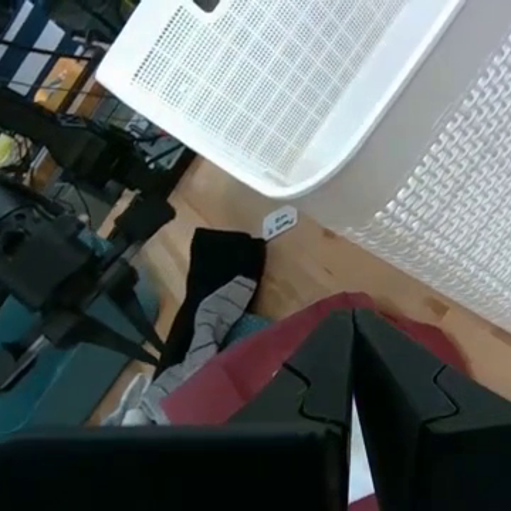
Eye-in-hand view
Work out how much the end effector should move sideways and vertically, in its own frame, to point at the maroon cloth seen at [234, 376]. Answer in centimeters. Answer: In the end effector's frame, pointing the fingers straight at the maroon cloth seen at [234, 376] calls for a shift of 6.9 cm to the left and 14.2 cm down.
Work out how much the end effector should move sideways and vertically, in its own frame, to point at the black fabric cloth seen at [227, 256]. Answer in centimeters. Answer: Go 10.6 cm to the left and 11.9 cm down.
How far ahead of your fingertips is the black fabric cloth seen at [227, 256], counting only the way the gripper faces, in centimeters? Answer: It's 36.6 cm.
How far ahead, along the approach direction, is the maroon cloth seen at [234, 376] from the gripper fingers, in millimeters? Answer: 182 mm more.
